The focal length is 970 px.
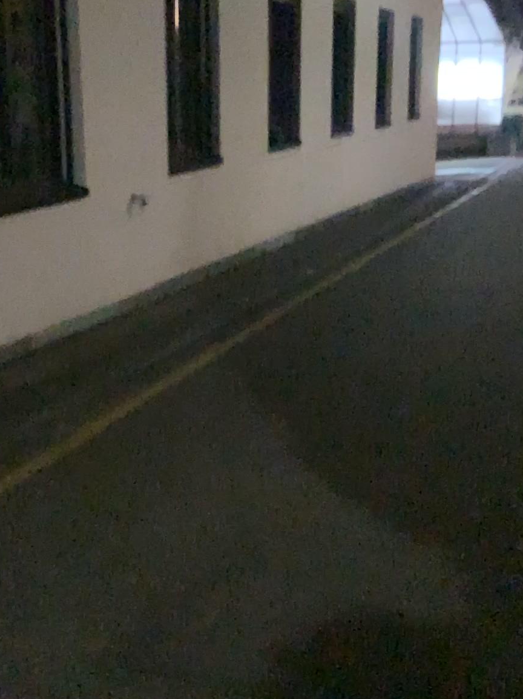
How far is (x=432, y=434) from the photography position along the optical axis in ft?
14.7

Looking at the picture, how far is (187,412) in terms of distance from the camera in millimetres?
4915

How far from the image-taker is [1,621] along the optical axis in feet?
9.61

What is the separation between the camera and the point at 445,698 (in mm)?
2575

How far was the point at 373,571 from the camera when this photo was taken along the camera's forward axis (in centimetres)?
326

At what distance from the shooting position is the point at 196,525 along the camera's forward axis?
3.61 m

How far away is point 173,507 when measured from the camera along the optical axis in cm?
378

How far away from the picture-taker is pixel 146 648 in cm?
279

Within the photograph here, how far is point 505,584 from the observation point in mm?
3164

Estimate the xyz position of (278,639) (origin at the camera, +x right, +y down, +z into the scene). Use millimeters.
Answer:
(44, 824, 2841)

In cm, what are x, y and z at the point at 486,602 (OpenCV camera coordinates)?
(68, 76, 306)

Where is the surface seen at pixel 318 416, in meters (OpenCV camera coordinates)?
(0.28, 0.33, 4.80)
